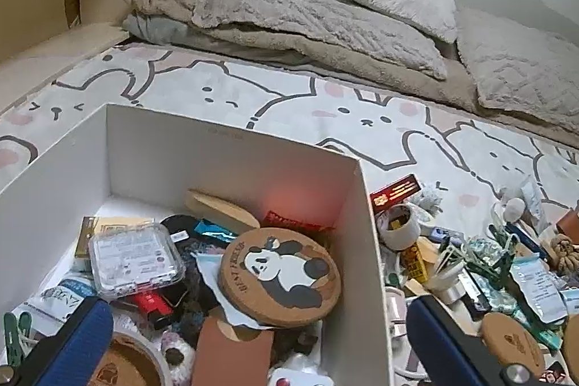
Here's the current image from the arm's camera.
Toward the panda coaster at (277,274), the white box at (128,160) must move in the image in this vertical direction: down.
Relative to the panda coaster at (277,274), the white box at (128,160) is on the left in the image.
